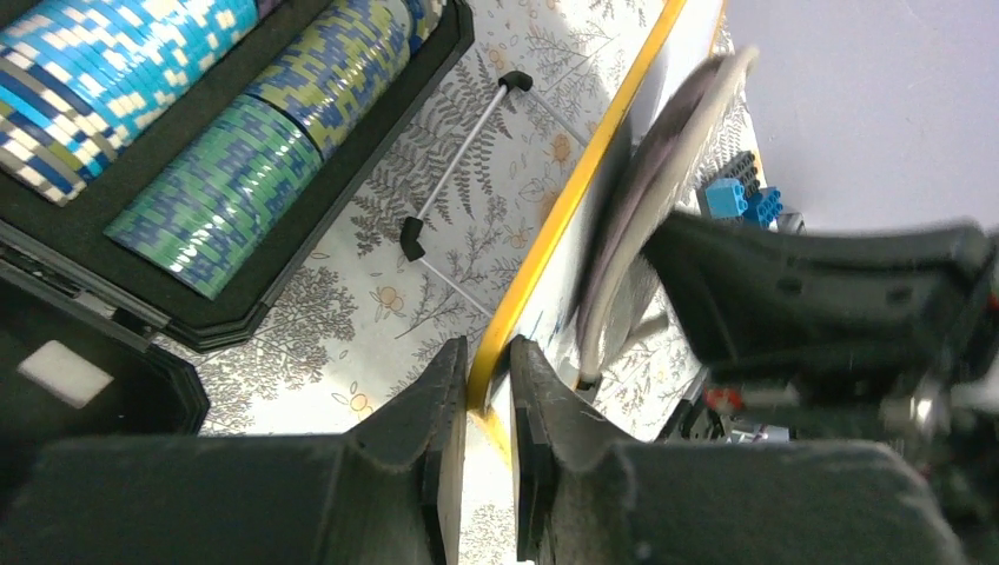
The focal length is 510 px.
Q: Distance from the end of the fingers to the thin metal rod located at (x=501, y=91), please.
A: 24.6 cm
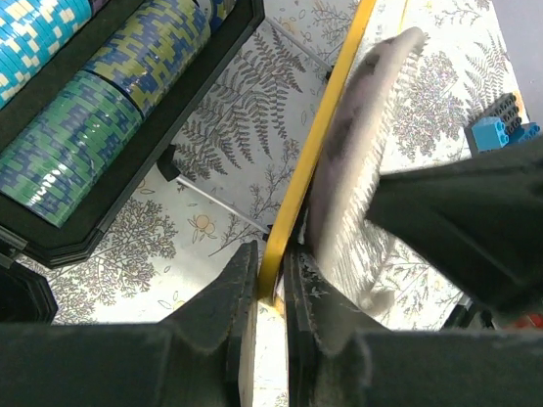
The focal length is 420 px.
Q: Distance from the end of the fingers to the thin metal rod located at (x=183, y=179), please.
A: 16.2 cm
